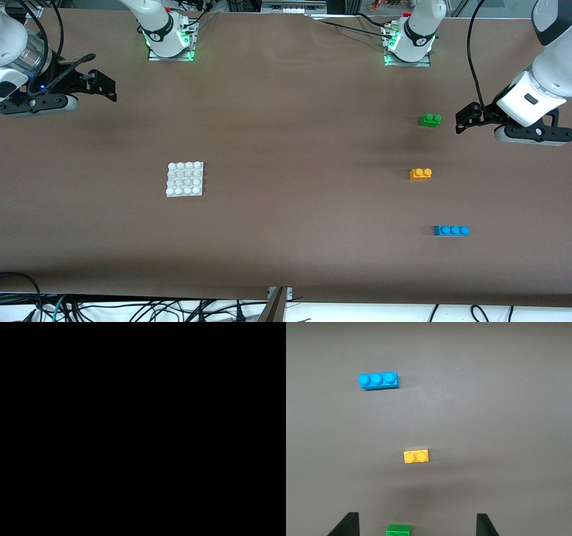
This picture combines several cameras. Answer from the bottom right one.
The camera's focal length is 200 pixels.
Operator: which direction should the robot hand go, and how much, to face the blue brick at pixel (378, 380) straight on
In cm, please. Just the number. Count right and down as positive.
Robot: (-12.1, -18.5)
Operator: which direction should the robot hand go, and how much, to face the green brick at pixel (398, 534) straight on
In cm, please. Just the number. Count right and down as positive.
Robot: (-7.9, +22.0)
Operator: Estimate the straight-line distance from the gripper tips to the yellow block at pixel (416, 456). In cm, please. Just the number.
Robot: 35.1
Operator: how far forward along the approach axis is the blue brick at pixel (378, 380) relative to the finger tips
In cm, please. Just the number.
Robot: 34.0
